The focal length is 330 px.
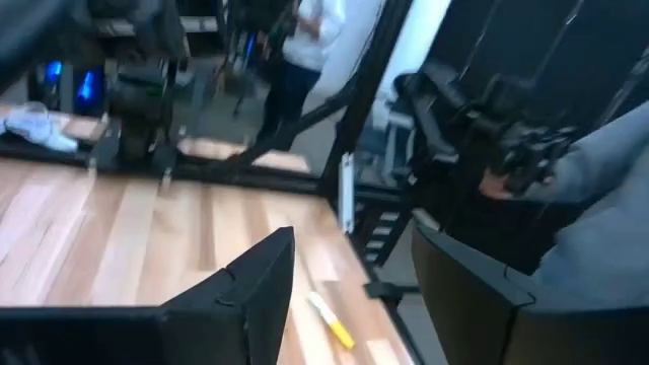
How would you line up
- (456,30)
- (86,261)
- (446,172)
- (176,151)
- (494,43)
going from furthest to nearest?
(456,30)
(494,43)
(446,172)
(176,151)
(86,261)

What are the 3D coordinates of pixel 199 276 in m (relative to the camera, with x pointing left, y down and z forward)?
(0.161, 0.114, 0.413)

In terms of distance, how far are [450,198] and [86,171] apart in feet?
7.862

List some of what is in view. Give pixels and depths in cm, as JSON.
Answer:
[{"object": "yellow marker", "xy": [330, 319], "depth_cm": 41.0}]

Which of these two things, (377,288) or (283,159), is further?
(283,159)

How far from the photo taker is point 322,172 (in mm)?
683

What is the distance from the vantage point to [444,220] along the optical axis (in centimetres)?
254.0

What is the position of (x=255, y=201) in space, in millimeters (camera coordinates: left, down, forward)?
(131, 29, 601)

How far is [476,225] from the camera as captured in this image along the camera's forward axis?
228.6 cm

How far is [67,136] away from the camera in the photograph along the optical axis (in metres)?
0.546

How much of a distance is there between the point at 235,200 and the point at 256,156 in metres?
0.088

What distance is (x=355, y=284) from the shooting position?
19.59 inches

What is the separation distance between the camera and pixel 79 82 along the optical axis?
1828 millimetres

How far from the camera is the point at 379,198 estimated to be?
0.740 m

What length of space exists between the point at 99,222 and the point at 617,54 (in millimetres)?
2142

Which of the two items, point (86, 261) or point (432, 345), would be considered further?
point (432, 345)

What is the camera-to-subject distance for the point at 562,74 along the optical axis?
1.764m

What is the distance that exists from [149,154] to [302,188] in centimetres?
28.3
